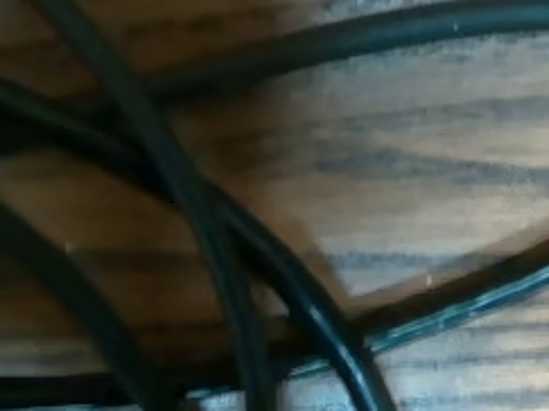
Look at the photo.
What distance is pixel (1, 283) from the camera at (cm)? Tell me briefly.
Along the camera's viewing axis, pixel (1, 283) is 9cm out.

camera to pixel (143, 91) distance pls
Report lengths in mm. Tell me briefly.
Pixel (143, 91) sits 82mm from the camera.

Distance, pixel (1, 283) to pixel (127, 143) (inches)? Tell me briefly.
The vector from pixel (1, 283) to pixel (127, 143) has a length of 1in.

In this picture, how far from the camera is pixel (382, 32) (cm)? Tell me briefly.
Pixel (382, 32) appears at a camera distance of 8cm.

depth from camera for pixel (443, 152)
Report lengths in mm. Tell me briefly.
The range from the camera to pixel (443, 152) is 90mm.

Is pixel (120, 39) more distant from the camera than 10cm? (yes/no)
no

